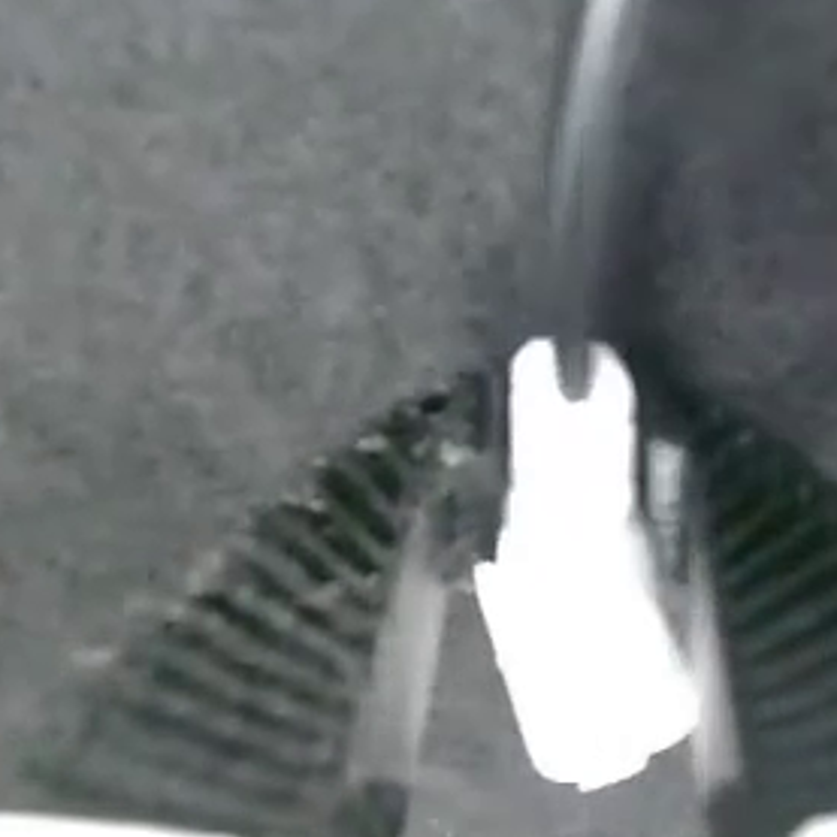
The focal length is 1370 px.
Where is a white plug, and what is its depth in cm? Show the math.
Location: (572, 581)
Opposite edges: (476, 583), (651, 547)
Size in pixels = √((651 - 476)² + (583 - 547)²) = 179 px
Actual size ≈ 1.6 cm
Distance = focal length × actual size / size in pixels = 1370 × 1.6 / 179 = 12.2 cm
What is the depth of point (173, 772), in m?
0.085
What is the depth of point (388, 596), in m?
0.099
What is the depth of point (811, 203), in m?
0.106
